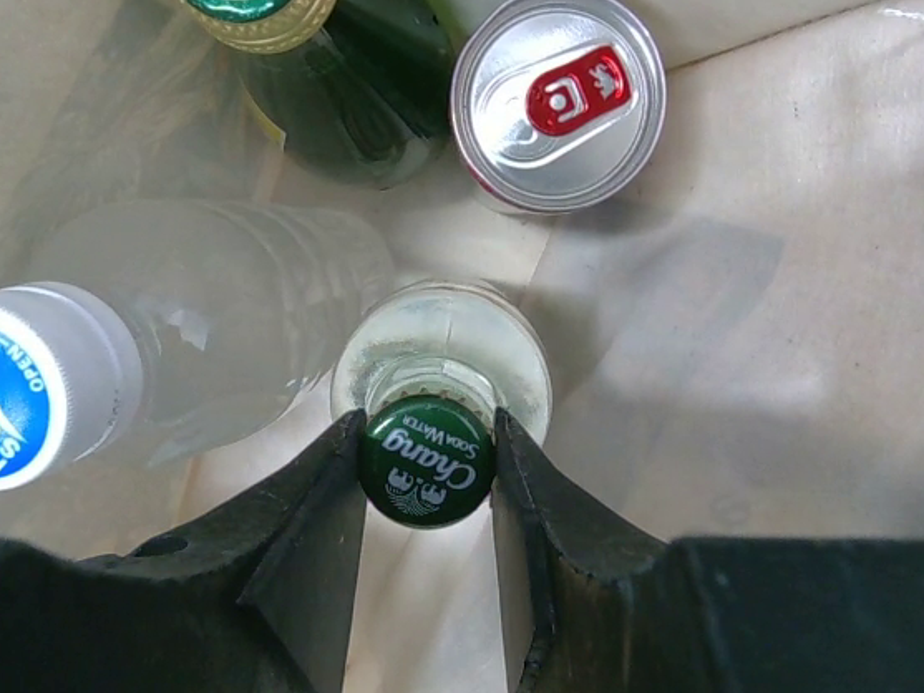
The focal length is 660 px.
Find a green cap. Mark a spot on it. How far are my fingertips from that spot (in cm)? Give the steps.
Where the fingertips would meet: pixel (428, 428), depth ≈ 14.9 cm
Green cap: pixel (427, 463), depth ≈ 13.6 cm
Ahead = object depth − fingertip depth = 13.6 − 14.9 = -1.3 cm
Right of the fingertips ≈ 0.0 cm
Down from the fingertips ≈ 0.6 cm
Distance = √(ahead² + right² + down²) = √((-1.3)² + 0.0² + 0.6²) = 1.4 cm
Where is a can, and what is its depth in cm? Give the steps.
Pixel: (559, 77)
Edges: (452, 99), (666, 99)
Size in the image = 666 − 452 = 214 px
Real size ≈ 5.2 cm
Distance = focal length × real size ÷ size in the image = 660 × 5.2 ÷ 214 = 16.0 cm
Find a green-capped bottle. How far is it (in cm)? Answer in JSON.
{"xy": [345, 60], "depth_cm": 15.0}
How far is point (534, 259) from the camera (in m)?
0.296
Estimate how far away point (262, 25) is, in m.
0.108
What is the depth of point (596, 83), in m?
0.156
